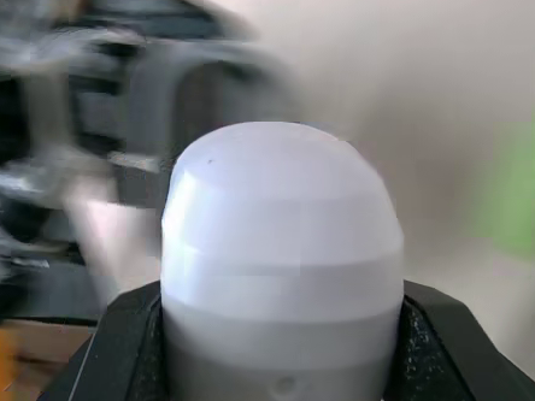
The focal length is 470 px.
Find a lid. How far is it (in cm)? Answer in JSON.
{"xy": [284, 281], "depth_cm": 7.0}
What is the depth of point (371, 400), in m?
0.081
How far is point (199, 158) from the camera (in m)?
0.084
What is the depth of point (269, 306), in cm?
7.1
